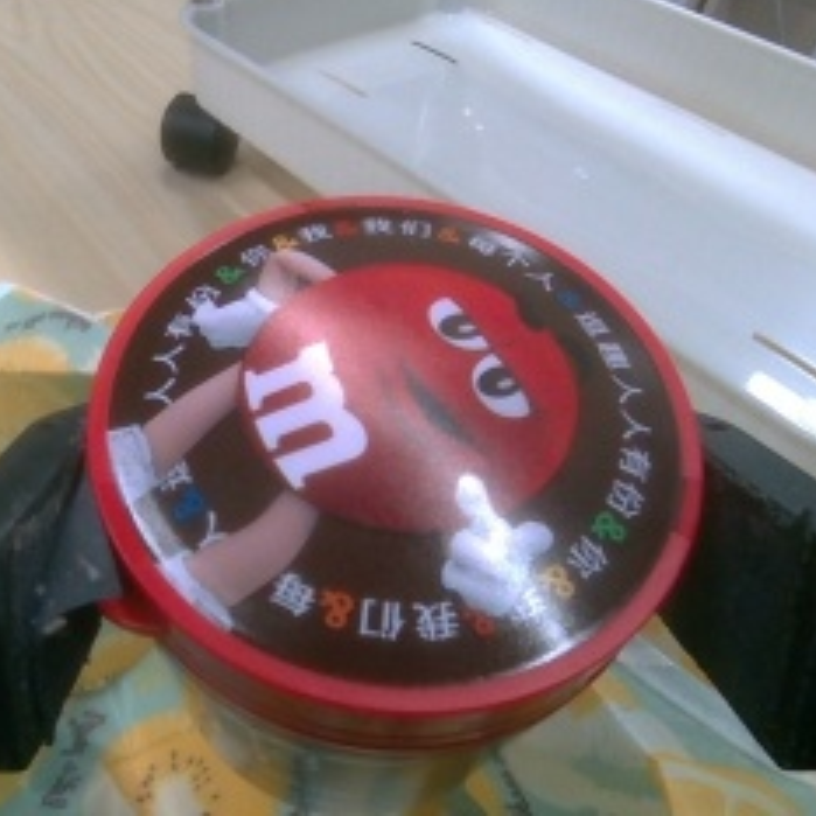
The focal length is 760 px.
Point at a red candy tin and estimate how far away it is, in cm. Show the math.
Position in the image: (393, 453)
Edges: (92, 481), (698, 481)
Span in the image = 698 - 92 = 606 px
Actual span ~ 6.2 cm
Distance from the camera = focal length * actual span / span in the image = 760 * 6.2 / 606 = 7.8 cm
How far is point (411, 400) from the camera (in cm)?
8.1
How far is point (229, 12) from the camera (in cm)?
34.1
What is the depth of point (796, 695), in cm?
7.1
